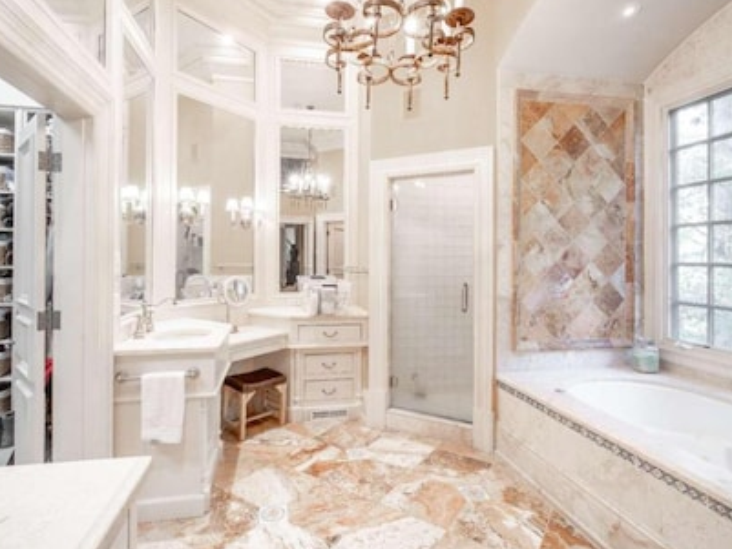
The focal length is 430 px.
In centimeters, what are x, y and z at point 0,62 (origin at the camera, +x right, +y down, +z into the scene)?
(-117, -68, 130)

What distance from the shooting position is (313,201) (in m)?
3.63

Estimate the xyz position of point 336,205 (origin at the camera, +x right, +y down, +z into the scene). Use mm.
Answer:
(-258, -608, 3644)

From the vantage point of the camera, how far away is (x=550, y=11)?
2.48m

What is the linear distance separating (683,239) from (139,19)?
3769 millimetres

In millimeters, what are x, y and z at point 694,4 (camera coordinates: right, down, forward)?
(1903, -1576, 2460)

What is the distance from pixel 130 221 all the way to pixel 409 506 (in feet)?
7.38

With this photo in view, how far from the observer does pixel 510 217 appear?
2880mm

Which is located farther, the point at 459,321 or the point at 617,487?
the point at 459,321

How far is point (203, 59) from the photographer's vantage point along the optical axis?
3117 millimetres

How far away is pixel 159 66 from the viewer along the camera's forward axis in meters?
2.76

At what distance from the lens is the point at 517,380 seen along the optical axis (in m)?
2.79

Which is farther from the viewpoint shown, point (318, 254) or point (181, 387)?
point (318, 254)

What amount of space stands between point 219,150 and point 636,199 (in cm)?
309

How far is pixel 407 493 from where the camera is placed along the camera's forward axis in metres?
2.44

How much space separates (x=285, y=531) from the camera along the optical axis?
2.08 metres

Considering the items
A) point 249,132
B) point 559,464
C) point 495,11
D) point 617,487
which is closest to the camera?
point 617,487

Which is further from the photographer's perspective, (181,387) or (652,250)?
(652,250)

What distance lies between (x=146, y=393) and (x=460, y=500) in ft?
5.67

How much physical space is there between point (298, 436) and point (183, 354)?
1326 mm

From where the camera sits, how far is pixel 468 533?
212cm

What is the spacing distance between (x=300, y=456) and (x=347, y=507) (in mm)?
631

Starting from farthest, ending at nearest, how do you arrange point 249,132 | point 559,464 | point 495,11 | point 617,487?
point 249,132 → point 495,11 → point 559,464 → point 617,487
